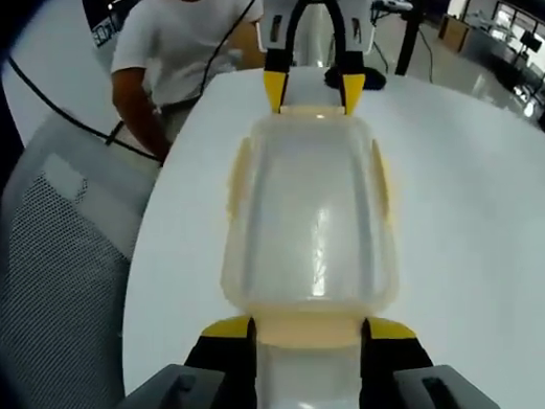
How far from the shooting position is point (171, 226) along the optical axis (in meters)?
0.219

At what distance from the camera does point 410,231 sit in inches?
7.03

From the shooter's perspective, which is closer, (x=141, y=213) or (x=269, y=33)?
(x=269, y=33)

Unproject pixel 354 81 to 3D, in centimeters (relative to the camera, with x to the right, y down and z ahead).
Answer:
(6.9, -11.5, 17.0)

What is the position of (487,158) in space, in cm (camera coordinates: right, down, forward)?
(31.7, -8.0, 21.0)

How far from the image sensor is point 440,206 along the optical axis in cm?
18.6

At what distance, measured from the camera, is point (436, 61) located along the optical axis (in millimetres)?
1976

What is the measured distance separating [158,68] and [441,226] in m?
0.839

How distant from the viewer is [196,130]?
0.296 m

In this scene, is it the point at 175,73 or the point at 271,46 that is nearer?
the point at 271,46

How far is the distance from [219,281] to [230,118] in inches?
8.64

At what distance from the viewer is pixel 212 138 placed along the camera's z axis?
0.915 ft

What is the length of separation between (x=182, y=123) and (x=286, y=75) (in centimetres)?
60.9

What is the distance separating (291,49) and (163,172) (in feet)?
0.679

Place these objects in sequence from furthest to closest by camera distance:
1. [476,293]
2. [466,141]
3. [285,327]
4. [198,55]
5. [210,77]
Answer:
[210,77] → [198,55] → [466,141] → [476,293] → [285,327]

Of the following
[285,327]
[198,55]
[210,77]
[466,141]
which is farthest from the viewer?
[210,77]

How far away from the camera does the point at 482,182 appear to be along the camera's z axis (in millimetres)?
192

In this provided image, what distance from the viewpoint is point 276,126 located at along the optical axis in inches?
8.25

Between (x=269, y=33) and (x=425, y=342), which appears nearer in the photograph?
(x=425, y=342)

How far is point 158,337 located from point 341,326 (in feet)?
0.554

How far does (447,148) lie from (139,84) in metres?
0.675

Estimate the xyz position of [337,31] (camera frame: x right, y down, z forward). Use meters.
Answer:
(0.048, -0.153, 0.144)

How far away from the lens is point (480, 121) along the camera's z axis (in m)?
0.254
